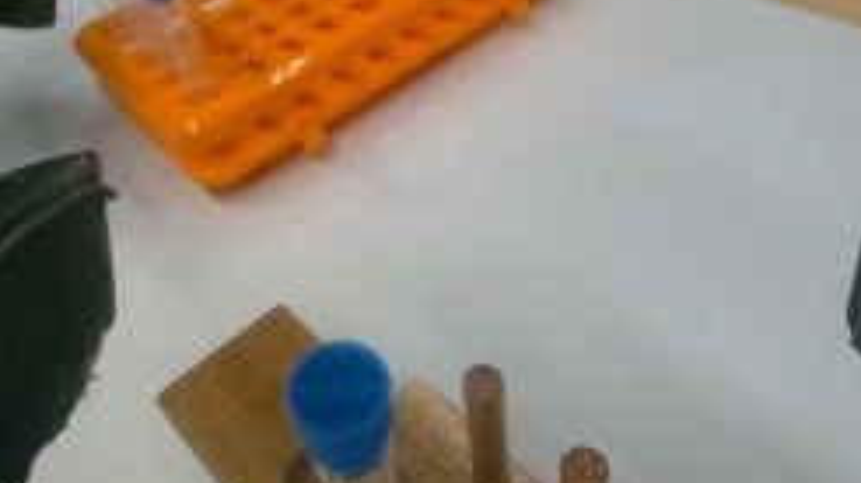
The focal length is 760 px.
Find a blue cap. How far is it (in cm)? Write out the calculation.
Pixel: (337, 390)
Opposite edges: (337, 341), (337, 474)
Span in the image = 474 − 341 = 133 px
Real span ≈ 2.0 cm
Depth = focal length × real span ÷ span in the image = 760 × 2.0 ÷ 133 = 11.4 cm
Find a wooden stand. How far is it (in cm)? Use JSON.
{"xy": [225, 397], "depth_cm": 16.3}
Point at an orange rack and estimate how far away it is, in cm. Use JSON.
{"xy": [344, 1], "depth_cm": 36.1}
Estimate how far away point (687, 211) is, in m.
0.294
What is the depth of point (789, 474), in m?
0.216
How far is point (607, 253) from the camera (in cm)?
28.4
